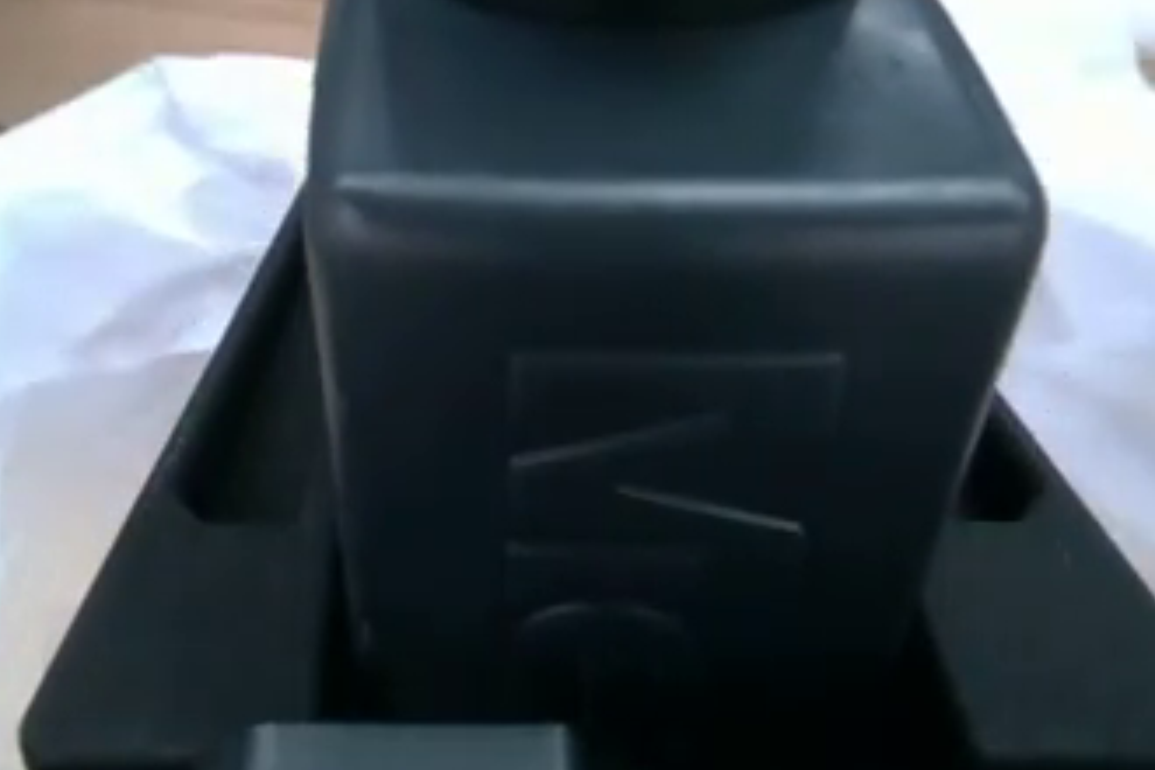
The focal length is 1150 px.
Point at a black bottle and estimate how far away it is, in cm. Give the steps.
Location: (673, 197)
Endpoints: (313, 159), (1023, 159)
Size in pixels = 1023 - 313 = 710 px
Real size ~ 3.6 cm
Depth = focal length * real size / size in pixels = 1150 * 3.6 / 710 = 5.8 cm
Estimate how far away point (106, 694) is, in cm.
6.8
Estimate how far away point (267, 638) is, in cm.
7.1
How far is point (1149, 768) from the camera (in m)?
0.06
